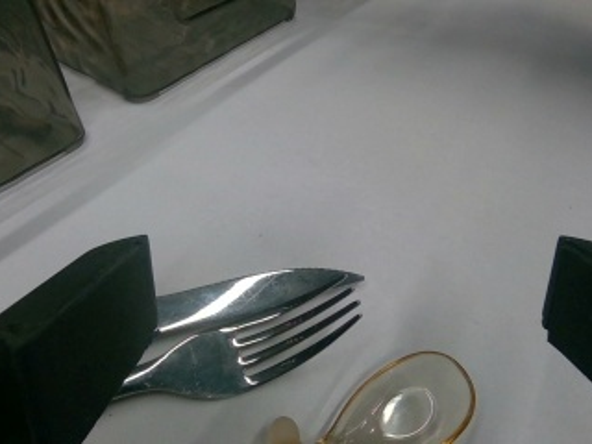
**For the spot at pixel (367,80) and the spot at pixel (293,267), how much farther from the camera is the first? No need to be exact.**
Approx. 9 centimeters

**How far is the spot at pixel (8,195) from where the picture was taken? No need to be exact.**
Approx. 17 centimeters

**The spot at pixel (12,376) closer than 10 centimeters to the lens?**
Yes

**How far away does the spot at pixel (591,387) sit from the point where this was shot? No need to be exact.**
Approx. 13 centimeters

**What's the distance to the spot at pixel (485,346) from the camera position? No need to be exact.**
Approx. 14 centimeters

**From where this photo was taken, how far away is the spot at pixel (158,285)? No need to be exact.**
Approx. 15 centimeters

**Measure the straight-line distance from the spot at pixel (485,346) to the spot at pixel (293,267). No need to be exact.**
Approx. 8 centimeters

